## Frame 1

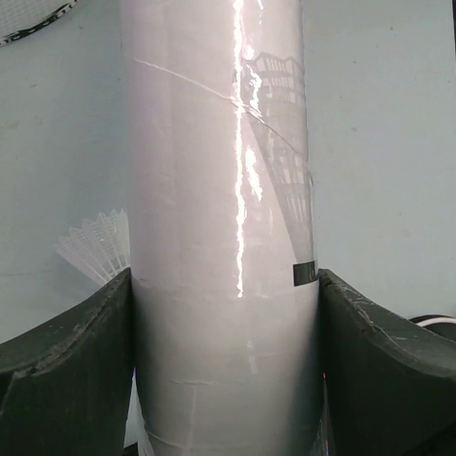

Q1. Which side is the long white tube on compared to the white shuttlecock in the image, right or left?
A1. Right

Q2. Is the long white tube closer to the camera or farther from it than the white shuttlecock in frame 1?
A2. Closer

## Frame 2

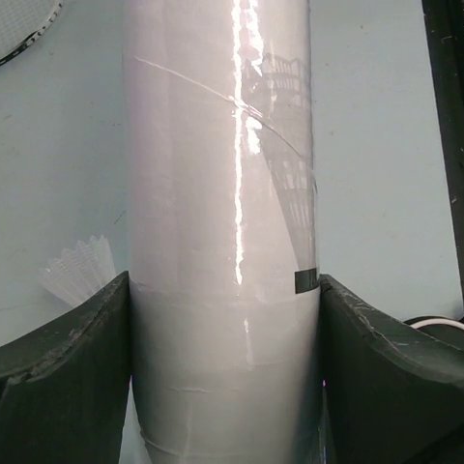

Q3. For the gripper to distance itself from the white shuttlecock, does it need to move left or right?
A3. Right

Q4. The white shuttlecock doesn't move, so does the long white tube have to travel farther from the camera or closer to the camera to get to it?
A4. Farther

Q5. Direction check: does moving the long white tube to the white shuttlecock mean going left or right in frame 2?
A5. Left

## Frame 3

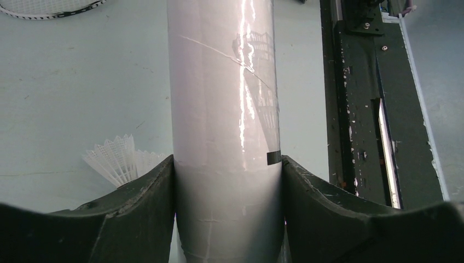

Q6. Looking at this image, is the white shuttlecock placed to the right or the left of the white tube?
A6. Left

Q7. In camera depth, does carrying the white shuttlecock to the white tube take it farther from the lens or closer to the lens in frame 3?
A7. Closer

